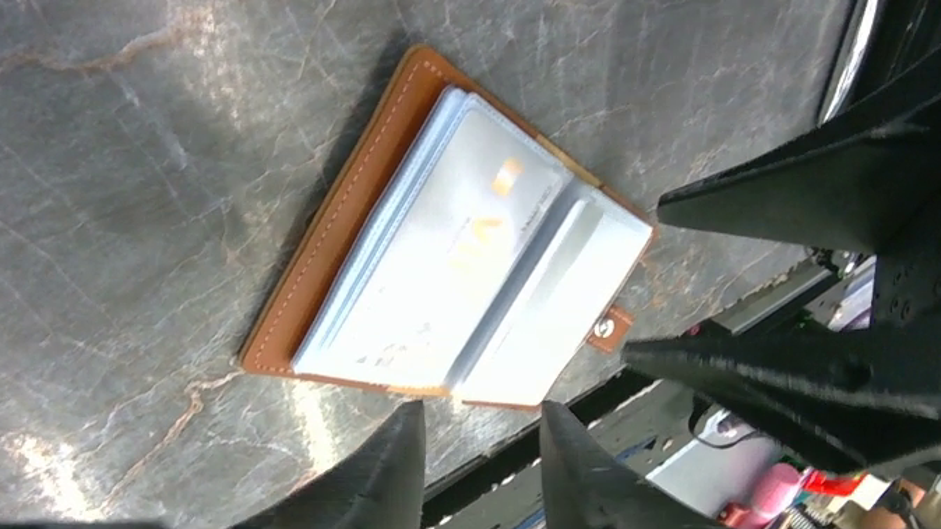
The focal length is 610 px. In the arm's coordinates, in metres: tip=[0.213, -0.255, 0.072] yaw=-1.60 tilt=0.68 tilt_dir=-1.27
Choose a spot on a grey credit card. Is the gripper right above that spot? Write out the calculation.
Grey credit card: at (453, 224)
Where the gripper would land: (367, 304)
Gap right in the image ≈ 0.032 m
Gap up in the image ≈ 0.017 m
Image right, in the arm's axes = (cos(yaw), sin(yaw)) = (cos(-1.60), sin(-1.60)) = (-0.029, -1.000)
Image up, in the arm's axes = (-sin(yaw), cos(yaw)) = (1.000, -0.029)
Move = gap right · image right + gap up · image up = 0.032 · (-0.029, -1.000) + 0.017 · (1.000, -0.029) = (0.016, -0.032) m
New position = tip + move = (0.213, -0.255) + (0.016, -0.032) = (0.229, -0.287) m
Distance to move = √(0.016² + (-0.032)²) = 0.036 m
Lined up (within 0.02 m)? 0.036 ≥ 0.02, so no
